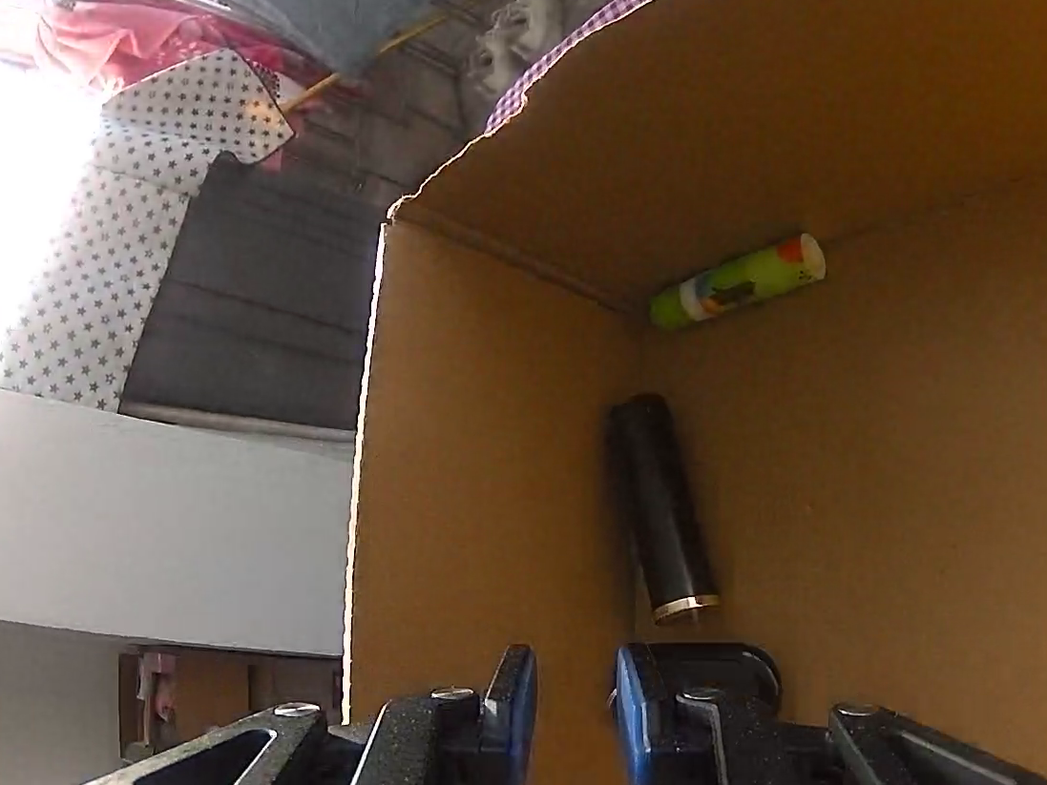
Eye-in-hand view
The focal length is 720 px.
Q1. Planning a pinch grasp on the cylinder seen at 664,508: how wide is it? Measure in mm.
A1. About 22 millimetres.

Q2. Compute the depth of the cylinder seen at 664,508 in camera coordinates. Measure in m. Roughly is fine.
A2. About 0.22 metres from the camera.

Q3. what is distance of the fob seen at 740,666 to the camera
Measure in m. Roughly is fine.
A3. It's roughly 0.20 metres from the lens.

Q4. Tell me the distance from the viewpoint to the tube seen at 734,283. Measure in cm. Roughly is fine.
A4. Looks like 21 centimetres.

